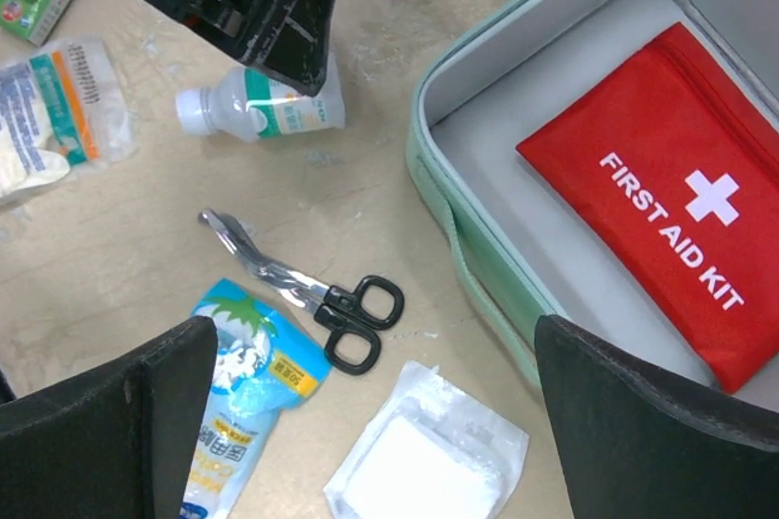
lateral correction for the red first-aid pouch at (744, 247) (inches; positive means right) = 9
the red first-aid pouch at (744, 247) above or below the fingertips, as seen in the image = above
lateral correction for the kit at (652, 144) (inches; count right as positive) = 7
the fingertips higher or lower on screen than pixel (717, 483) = higher
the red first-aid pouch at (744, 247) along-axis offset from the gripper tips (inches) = 5
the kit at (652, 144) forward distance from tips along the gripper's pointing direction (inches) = 7
